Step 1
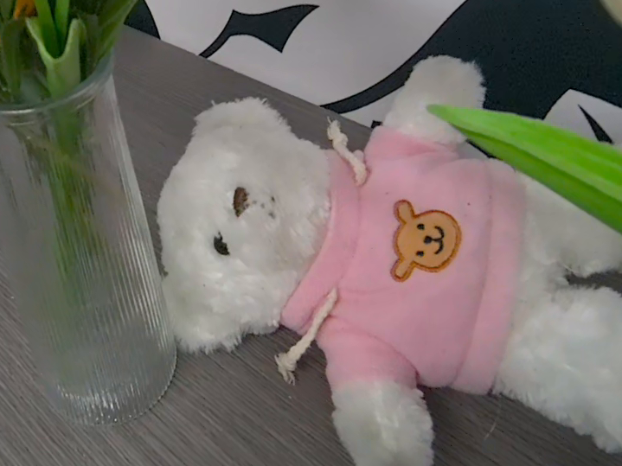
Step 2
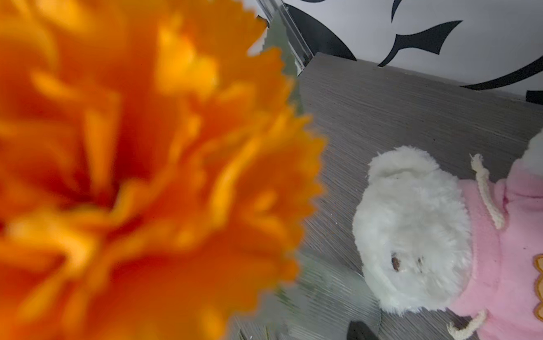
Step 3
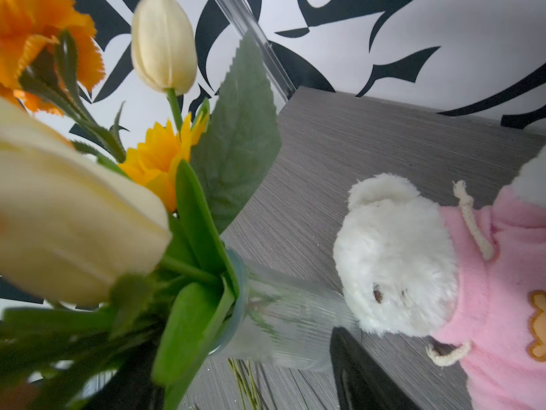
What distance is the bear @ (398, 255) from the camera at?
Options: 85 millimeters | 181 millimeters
181 millimeters
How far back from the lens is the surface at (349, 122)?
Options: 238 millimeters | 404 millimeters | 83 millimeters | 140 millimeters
404 millimeters
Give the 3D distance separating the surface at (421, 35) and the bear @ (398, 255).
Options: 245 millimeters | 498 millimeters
245 millimeters
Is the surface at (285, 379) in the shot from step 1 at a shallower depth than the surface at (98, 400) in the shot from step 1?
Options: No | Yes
No
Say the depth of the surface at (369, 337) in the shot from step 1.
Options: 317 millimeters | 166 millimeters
317 millimeters
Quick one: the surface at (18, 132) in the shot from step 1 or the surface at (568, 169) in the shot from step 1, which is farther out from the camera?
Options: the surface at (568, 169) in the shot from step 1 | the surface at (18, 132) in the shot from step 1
the surface at (18, 132) in the shot from step 1
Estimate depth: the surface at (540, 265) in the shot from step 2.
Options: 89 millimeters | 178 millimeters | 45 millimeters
178 millimeters
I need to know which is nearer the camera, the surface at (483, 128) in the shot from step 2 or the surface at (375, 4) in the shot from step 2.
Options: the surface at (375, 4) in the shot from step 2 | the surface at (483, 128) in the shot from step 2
the surface at (483, 128) in the shot from step 2
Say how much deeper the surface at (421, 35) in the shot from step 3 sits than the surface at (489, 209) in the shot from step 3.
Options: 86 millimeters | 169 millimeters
86 millimeters
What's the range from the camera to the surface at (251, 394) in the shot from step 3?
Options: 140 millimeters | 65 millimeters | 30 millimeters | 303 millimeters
303 millimeters
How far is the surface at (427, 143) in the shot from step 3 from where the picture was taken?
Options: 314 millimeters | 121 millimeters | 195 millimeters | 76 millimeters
314 millimeters
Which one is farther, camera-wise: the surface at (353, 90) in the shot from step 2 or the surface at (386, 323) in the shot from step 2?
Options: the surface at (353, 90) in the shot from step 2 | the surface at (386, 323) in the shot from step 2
the surface at (353, 90) in the shot from step 2
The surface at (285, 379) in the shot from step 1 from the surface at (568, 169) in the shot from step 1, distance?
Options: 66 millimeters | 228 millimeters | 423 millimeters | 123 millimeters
228 millimeters
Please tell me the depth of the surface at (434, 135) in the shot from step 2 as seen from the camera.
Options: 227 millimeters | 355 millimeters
355 millimeters
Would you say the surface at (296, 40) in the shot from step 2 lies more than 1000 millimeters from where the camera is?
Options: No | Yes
No
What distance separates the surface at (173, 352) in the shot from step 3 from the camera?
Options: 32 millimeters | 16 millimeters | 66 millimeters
66 millimeters
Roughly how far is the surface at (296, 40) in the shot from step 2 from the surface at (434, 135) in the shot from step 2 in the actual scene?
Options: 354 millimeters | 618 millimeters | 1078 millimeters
354 millimeters
